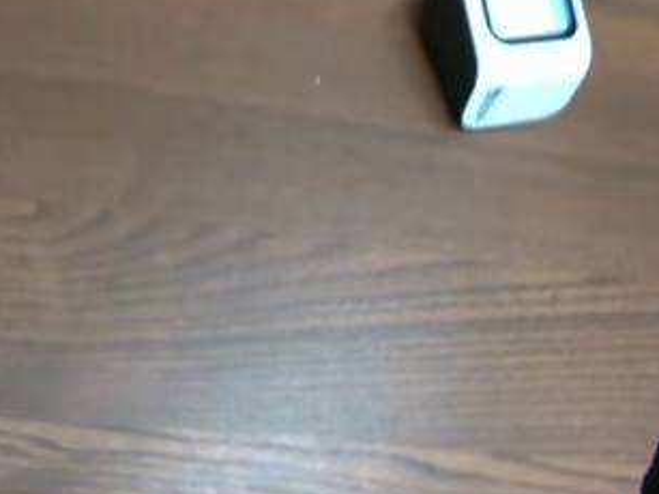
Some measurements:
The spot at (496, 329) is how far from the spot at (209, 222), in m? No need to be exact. About 0.19 m.
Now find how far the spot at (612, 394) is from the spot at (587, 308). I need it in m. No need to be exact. About 0.06 m.
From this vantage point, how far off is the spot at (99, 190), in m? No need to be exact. About 0.41 m.
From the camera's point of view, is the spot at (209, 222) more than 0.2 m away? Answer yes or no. Yes.
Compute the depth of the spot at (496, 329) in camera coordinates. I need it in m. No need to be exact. About 0.44 m.
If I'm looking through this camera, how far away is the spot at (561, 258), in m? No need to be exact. About 0.47 m.
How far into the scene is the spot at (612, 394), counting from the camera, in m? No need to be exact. About 0.44 m.
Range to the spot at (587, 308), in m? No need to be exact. About 0.46 m.
